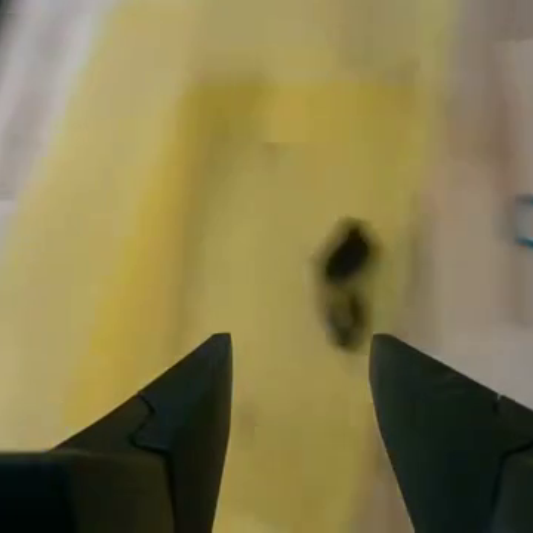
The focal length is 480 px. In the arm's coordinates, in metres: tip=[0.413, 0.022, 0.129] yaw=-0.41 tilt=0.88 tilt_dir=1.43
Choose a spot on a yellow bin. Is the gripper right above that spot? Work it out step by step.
Yellow bin: pixel (153, 237)
Spot straight below the gripper: (365, 434)
Gap right in the image ≈ -0.112 m
Gap up in the image ≈ 0.116 m
Image right, in the arm's axes = (cos(yaw), sin(yaw)) = (cos(-0.41), sin(-0.41)) = (0.917, -0.399)
Image up, in the arm's axes = (-sin(yaw), cos(yaw)) = (0.399, 0.917)
Move = gap right × image right + gap up × image up = -0.112 × (0.917, -0.399) + 0.116 × (0.399, 0.917) = (-0.056, 0.151) m
New position = tip + move = (0.413, 0.022) + (-0.056, 0.151) = (0.357, 0.173) m
Distance to move = √((-0.056)² + 0.151²) = 0.161 m
Lined up (within 0.02 m)? 0.161 ≥ 0.02, so no
